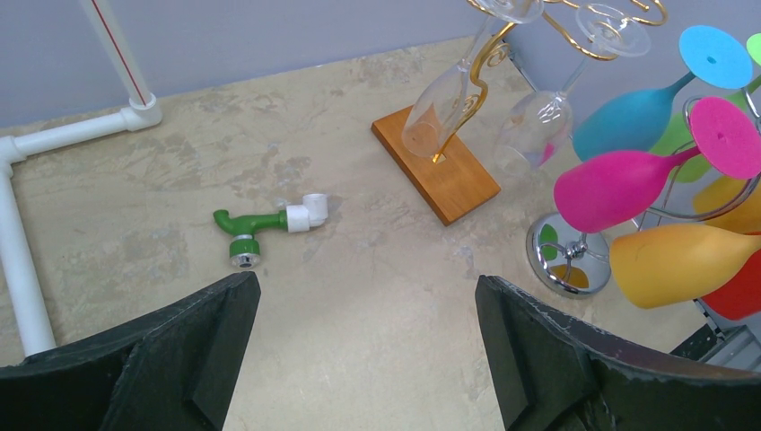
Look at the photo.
If the box drawn around the yellow goblet at (675, 260) is expanded until it covers the green fitting at (241, 226) too, which vertical edge of the box stays where it was, the left or right one?
right
If the column index for the green fitting at (241, 226) were accidentally copied from the yellow goblet at (675, 260), would it be too small or too large, with columns numbered left to right?
too large
